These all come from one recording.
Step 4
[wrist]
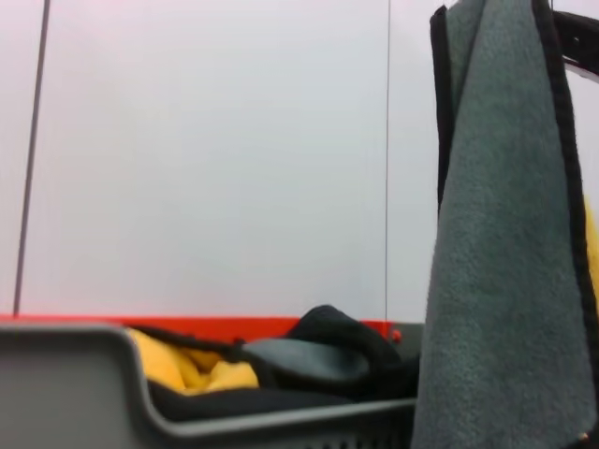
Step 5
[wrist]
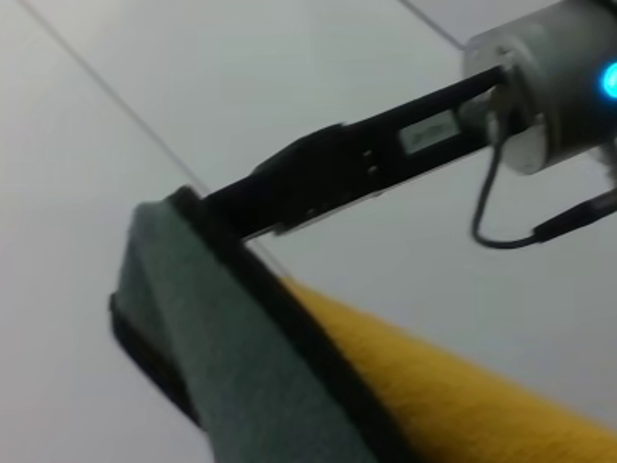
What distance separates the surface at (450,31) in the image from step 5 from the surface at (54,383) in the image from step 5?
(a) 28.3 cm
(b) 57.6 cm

b

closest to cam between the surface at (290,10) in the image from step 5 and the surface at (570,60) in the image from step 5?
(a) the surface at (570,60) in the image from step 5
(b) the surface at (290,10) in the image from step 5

a

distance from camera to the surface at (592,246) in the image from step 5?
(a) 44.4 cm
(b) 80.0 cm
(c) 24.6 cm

b

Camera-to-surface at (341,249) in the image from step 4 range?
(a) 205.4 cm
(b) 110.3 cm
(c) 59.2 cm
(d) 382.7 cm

c

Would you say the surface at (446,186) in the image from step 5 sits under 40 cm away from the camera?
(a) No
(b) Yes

a

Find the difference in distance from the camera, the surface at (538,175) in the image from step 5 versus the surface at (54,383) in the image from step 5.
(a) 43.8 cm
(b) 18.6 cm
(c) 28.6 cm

c

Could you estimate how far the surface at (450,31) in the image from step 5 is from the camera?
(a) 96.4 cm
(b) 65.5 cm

a

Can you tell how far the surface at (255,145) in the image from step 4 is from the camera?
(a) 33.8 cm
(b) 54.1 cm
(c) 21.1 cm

b

